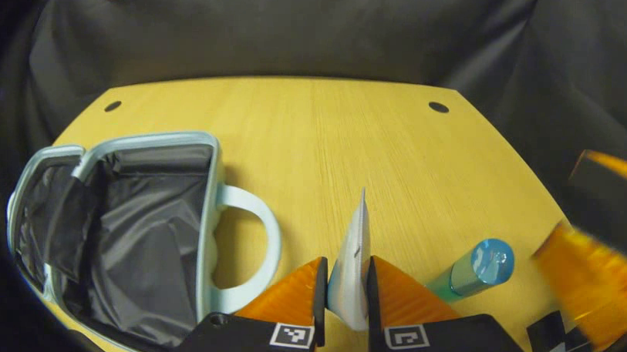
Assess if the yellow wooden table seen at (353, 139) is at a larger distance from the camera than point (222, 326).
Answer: Yes.
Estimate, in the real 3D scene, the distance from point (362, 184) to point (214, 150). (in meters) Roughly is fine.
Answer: 0.21 m.
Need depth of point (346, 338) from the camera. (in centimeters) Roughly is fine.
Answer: 19 cm.
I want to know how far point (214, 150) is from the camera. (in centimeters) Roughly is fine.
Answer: 27 cm.
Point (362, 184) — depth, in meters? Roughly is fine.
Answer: 0.34 m.
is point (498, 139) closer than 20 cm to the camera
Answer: No.
